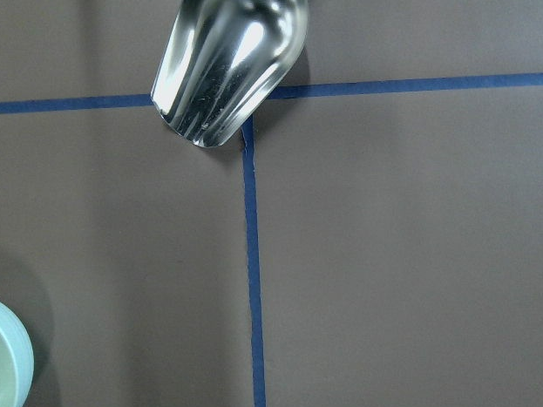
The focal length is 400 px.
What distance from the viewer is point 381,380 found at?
0.344 metres

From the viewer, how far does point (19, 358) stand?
0.311 meters

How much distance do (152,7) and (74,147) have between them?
13.7 centimetres

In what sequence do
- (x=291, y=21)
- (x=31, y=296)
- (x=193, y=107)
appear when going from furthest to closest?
(x=31, y=296), (x=193, y=107), (x=291, y=21)

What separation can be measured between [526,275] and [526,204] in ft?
0.197

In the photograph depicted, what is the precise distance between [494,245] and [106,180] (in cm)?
33.3

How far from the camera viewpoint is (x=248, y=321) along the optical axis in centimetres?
34.6

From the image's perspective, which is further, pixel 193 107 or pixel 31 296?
pixel 31 296

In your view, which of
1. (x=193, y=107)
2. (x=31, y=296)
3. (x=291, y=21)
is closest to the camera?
(x=291, y=21)

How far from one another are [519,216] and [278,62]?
23.7cm

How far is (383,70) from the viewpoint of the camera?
1.099 ft

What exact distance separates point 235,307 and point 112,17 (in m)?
0.267

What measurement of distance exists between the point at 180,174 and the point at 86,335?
16.2 centimetres

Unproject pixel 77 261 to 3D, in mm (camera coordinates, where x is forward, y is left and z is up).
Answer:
(349, 168, -50)

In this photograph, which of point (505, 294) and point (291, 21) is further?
point (505, 294)

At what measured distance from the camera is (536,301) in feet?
1.108

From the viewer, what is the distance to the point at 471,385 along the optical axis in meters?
0.342

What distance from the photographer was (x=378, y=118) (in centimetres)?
33.6

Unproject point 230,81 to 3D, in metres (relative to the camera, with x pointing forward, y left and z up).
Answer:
(0.320, 0.033, 0.097)

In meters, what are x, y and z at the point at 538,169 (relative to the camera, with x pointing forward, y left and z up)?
(0.334, -0.222, 0.028)

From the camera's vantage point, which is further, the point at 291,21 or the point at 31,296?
the point at 31,296

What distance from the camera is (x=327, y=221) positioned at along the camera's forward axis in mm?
341

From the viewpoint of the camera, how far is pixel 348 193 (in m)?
0.339
